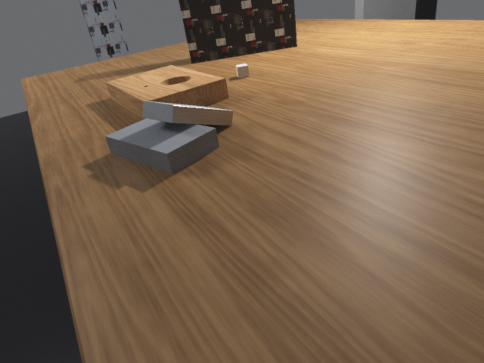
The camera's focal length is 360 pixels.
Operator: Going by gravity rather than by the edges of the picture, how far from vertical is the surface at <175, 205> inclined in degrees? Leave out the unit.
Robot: 90
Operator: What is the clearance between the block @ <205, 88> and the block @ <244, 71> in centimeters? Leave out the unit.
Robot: 7.5
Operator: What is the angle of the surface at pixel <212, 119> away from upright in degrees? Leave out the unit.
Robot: 0
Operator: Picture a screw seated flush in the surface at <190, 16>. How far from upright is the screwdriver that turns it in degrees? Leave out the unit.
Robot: 90
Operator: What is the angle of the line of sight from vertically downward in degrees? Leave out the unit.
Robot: 61
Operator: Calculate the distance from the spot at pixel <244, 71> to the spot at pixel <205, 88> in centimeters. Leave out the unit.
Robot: 14.9
